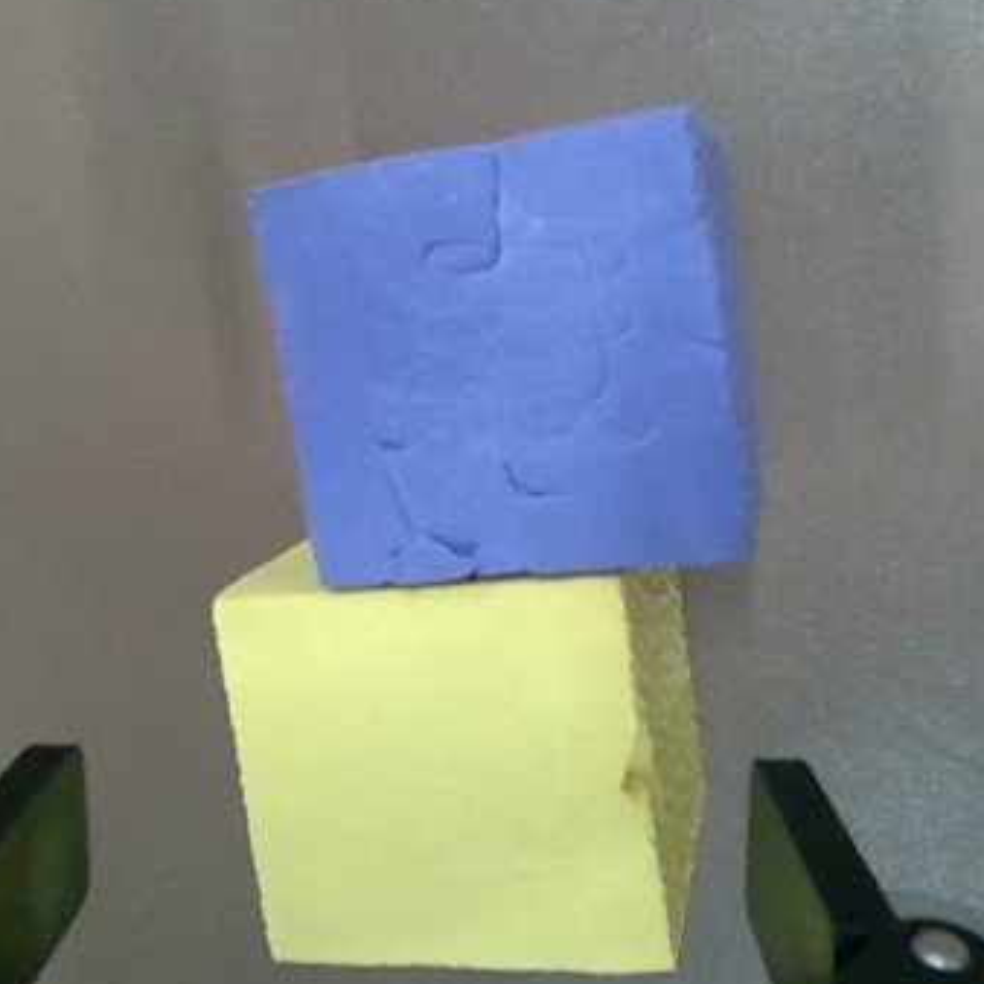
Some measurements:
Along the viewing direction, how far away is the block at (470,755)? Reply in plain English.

The depth is 161 millimetres.

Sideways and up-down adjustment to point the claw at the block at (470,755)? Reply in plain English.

It needs 8 millimetres to the right and 10 millimetres up.

